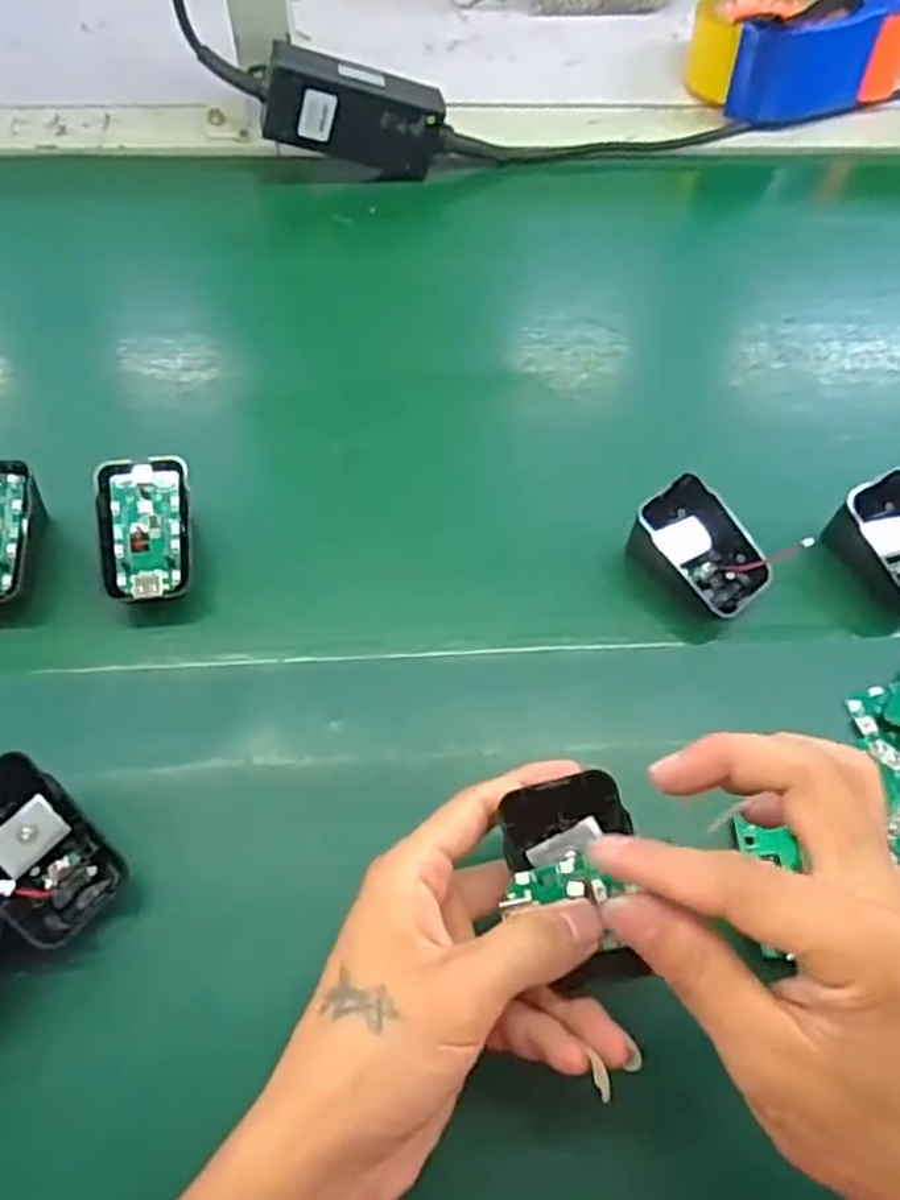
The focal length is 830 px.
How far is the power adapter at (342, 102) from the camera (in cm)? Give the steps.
Edge pixels: (266, 88), (442, 142)
Physical size ~ 12.2 cm
Size in the image = sqrt((442 - 266)**2 + (142 - 88)**2) = 184 px
Depth = focal length * physical size / size in the image = 830 * 12.2 / 184 = 55.0 cm
